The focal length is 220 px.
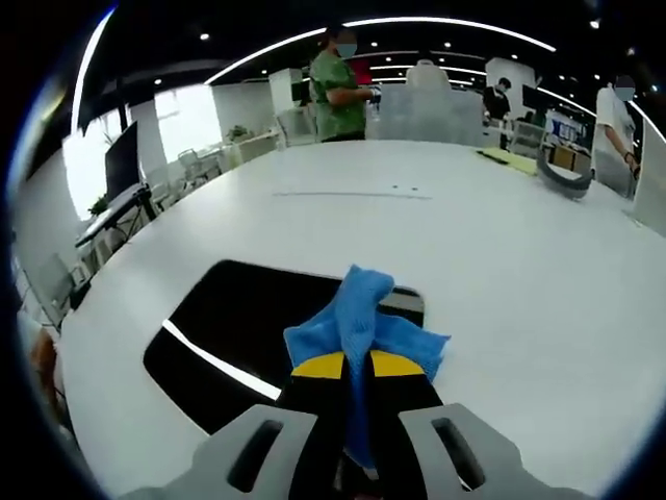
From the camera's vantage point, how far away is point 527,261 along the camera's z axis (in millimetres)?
179

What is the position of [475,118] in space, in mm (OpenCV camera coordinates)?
(546, -593, 688)

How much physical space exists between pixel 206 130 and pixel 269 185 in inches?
205.03

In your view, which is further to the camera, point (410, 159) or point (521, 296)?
point (410, 159)

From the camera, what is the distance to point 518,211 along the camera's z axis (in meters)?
0.263

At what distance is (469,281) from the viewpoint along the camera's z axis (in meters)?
0.172

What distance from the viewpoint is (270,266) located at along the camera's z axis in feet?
0.732

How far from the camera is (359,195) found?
0.347 metres

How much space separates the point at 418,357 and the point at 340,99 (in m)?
1.111

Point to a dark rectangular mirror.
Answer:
(250,328)

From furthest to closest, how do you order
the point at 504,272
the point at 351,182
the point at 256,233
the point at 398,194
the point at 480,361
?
the point at 351,182
the point at 398,194
the point at 256,233
the point at 504,272
the point at 480,361

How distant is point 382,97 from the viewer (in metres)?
0.774

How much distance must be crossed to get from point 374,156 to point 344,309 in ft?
1.787

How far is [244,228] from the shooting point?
30.4 centimetres

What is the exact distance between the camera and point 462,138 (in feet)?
2.438

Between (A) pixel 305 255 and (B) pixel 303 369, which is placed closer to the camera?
(B) pixel 303 369

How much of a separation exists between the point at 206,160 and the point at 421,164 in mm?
4348

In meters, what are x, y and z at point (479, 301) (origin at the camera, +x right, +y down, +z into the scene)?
(0.107, 0.037, 0.154)

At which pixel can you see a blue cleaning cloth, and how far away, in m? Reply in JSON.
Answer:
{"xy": [358, 318], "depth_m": 0.117}
